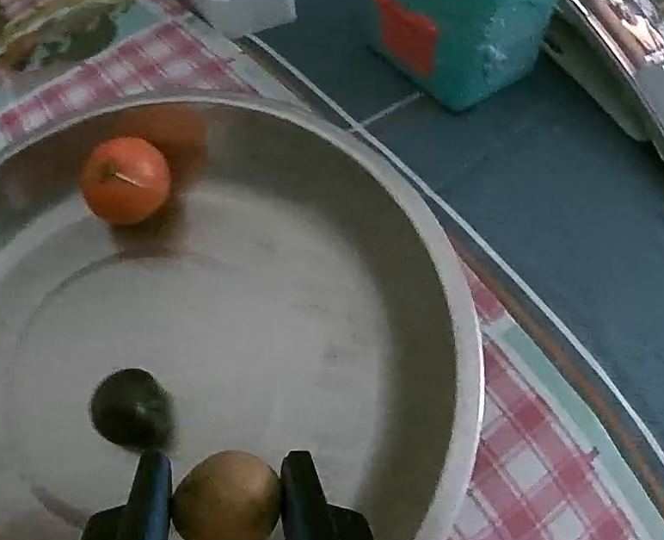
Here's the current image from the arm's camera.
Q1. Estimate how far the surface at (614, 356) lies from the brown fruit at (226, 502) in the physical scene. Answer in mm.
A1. 164 millimetres

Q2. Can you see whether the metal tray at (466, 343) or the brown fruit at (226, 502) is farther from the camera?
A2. the metal tray

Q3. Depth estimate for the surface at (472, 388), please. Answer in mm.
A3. 149 millimetres

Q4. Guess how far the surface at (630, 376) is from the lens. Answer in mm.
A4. 186 millimetres

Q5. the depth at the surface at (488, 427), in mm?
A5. 174 millimetres

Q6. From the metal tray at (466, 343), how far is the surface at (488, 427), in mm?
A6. 40 millimetres

